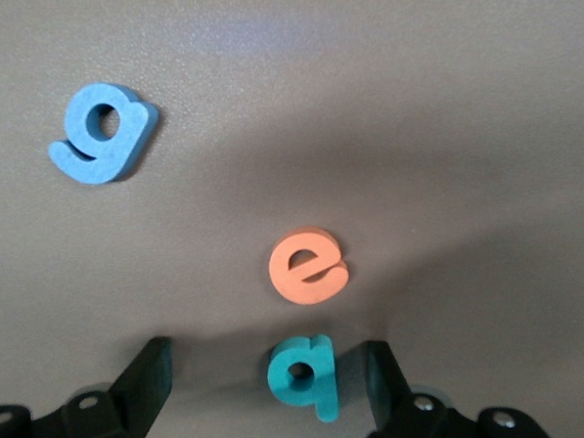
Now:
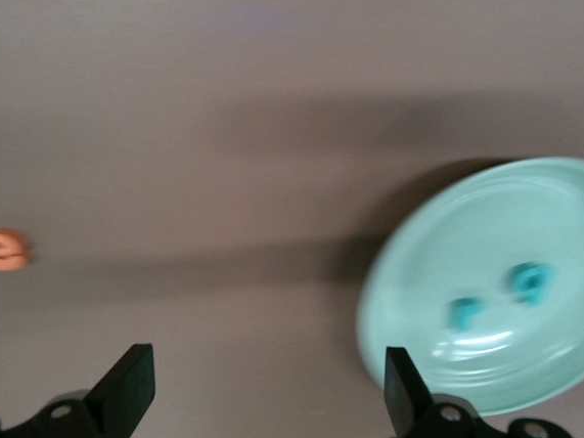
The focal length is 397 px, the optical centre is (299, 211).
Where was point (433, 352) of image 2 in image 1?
out of view
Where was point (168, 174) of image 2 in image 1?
[571, 39]
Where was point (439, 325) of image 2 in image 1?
out of view
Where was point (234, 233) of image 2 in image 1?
out of view
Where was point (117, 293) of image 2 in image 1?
[497, 301]
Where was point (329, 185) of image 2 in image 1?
out of view
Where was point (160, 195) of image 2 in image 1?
[559, 87]
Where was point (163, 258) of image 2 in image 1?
[573, 210]
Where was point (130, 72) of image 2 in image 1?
out of view
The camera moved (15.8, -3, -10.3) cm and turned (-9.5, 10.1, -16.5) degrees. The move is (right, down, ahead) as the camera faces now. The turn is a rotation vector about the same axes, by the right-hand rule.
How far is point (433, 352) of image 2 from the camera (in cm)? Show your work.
Same point in image 1: out of view, so can't triangulate
Depth ≈ 29.3 cm
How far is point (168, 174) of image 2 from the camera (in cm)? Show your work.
Same point in image 1: (571, 39)
Lens distortion: small
With the camera's turn undone = (571, 39) rotated by (9.5, -10.1, 16.5) degrees = (537, 54)
Disparity in x = 537 − 168 = 369 px
Pixels from centre = 537 − 299 = 238 px
Depth = (focal length × move right − pixels from centre × move ahead) / disparity = (397 × 15.8 − 238 × (-10.3)) / 369 = (6272.6 − (-2451.4)) / 369 = 8724 / 369 = 23.6 cm
